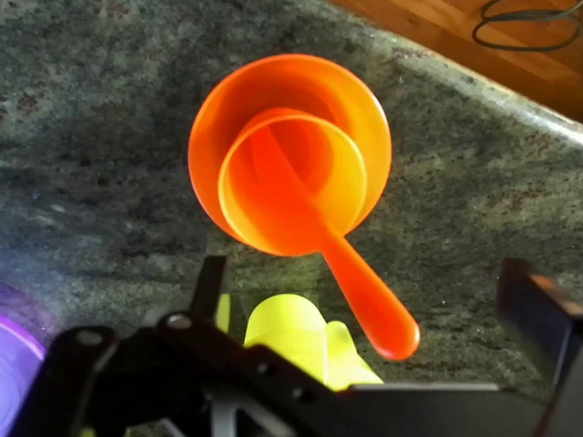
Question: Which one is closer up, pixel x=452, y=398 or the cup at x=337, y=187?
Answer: pixel x=452, y=398

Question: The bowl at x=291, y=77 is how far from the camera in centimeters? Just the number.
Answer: 30.1

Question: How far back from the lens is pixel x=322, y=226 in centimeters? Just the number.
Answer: 26.8

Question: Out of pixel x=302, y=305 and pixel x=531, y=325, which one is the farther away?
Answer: pixel x=302, y=305

